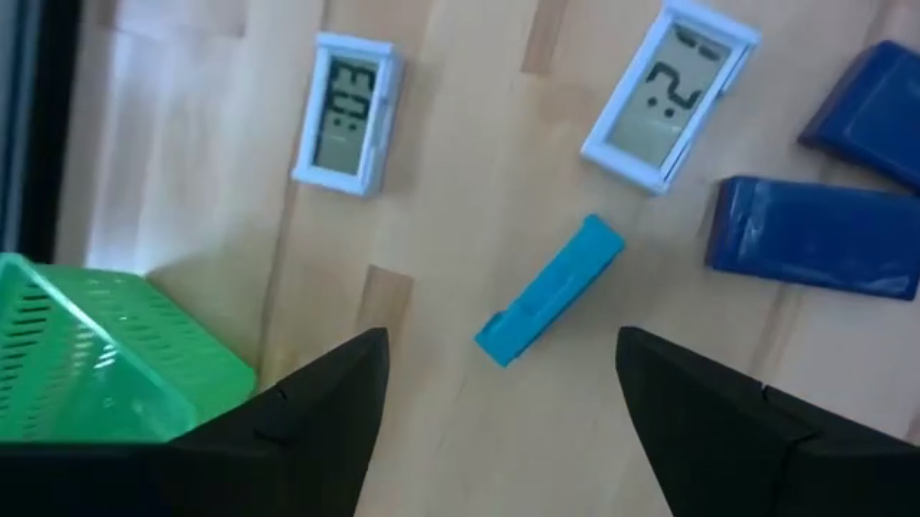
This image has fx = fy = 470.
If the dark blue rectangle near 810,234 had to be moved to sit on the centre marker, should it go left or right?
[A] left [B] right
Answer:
A
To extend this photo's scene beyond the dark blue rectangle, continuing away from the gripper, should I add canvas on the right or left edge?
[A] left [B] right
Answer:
B
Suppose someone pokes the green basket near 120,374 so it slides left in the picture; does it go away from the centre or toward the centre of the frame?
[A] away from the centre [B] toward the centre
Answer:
A
